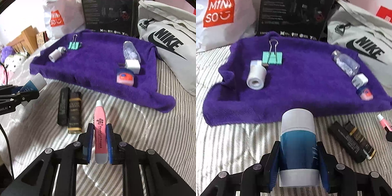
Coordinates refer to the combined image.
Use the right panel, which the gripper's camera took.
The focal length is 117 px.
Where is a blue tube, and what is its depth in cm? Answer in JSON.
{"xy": [298, 146], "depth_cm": 9.4}
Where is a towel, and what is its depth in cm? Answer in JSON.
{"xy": [300, 85], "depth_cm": 20.9}
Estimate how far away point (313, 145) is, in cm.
9.9
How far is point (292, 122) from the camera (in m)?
0.105
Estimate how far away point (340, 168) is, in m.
0.074
